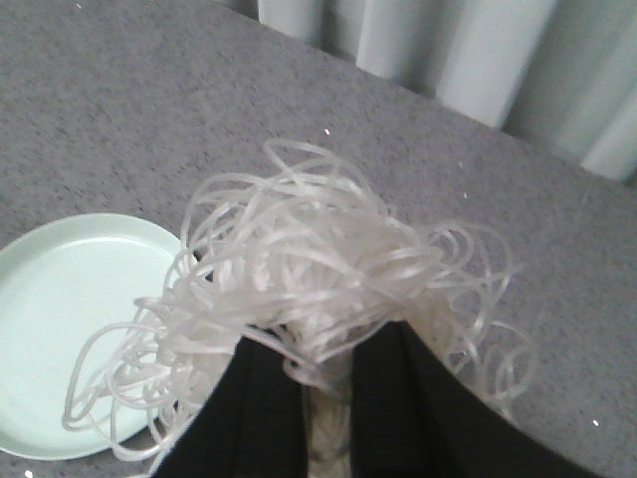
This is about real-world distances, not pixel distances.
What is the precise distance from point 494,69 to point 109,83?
0.388 meters

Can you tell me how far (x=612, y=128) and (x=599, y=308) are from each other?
167mm

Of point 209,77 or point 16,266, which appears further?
point 209,77

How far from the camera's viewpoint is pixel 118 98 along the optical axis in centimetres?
50.9

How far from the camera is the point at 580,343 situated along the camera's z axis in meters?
0.393

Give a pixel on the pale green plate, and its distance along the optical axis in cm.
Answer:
[60, 320], 37.6 cm

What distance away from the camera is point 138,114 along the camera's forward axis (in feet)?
1.637

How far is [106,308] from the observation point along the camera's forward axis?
1.257 feet

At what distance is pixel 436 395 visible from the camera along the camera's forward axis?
7.9 cm

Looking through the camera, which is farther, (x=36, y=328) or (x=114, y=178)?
(x=114, y=178)

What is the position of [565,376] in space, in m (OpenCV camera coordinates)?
(0.191, 0.114, 0.377)

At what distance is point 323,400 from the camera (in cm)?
9.4

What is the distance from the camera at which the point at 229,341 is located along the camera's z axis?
11.2 cm

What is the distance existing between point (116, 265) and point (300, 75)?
0.284m

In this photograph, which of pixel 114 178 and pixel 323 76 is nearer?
pixel 114 178

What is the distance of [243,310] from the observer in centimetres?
10.7

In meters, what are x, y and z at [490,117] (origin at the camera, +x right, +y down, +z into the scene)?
(0.180, -0.113, 0.506)

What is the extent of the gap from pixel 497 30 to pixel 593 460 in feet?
1.158
